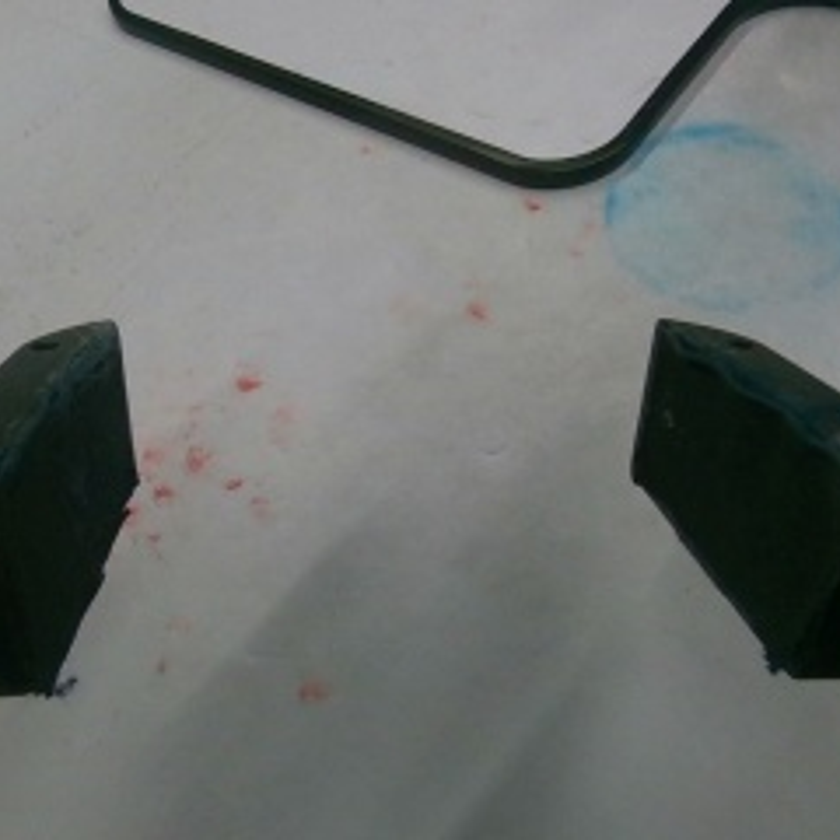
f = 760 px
(1) Would a 10 centimeters slot accommodate the faint blue smudge circle widthwise? Return a boolean.
Solution: true
(2) What depth does the camera see the faint blue smudge circle at in cm?
Solution: 14.6 centimeters
